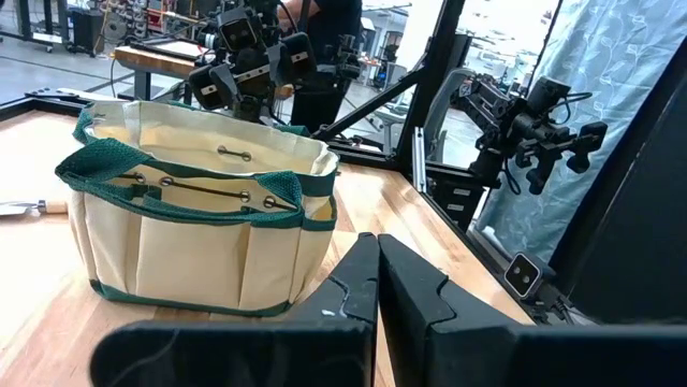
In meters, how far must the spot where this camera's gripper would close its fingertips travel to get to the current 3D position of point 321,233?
0.183

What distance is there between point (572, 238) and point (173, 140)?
217.4 centimetres

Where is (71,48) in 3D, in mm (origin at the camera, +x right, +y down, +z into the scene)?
(-3808, -2047, 4768)

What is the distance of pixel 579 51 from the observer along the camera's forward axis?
1262mm

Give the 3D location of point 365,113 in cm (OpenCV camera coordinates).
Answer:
(4.2, -17.8, 74.6)

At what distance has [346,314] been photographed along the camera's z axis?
61 millimetres

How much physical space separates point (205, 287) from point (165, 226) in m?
0.067

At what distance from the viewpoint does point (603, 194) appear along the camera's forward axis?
5.623 ft

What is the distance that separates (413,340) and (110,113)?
0.987ft

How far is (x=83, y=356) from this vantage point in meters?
0.241

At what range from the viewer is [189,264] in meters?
0.263

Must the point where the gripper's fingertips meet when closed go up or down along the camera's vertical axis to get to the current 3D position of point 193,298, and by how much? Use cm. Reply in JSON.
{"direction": "down", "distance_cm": 6.5}

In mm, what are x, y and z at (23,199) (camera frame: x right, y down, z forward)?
(-357, 3, 380)

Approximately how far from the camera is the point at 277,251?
0.269 metres

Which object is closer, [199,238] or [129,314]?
[199,238]

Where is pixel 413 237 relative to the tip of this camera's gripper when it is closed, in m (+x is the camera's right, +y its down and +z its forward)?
(0.095, 0.043, 0.425)

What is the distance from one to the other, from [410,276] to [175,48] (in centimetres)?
221.4

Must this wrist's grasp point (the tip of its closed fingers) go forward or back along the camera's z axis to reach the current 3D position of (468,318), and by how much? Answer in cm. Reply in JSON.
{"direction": "back", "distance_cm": 5.1}

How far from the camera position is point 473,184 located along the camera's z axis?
870 millimetres

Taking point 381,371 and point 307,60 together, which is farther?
point 307,60

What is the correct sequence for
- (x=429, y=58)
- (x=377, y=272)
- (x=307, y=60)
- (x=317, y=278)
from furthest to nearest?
1. (x=429, y=58)
2. (x=307, y=60)
3. (x=317, y=278)
4. (x=377, y=272)

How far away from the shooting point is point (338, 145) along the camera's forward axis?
32.22 inches

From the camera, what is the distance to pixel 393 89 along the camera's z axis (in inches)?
28.94

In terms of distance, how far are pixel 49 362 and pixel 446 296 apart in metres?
0.288

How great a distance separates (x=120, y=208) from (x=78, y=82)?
447.2 centimetres

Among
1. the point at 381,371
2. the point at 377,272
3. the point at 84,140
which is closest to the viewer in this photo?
the point at 377,272
